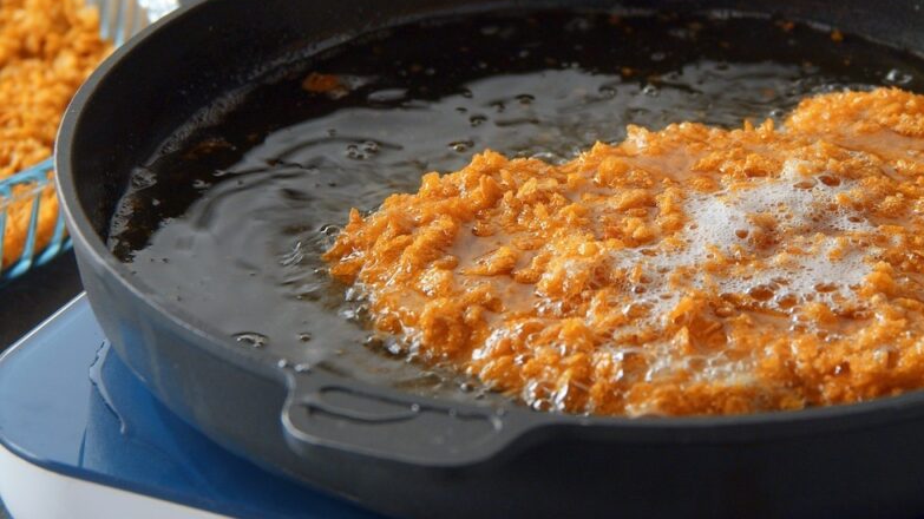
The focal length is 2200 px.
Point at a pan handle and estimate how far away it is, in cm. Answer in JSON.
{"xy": [393, 424], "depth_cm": 50.7}
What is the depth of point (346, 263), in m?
0.65
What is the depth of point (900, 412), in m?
0.51
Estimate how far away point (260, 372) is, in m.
0.52
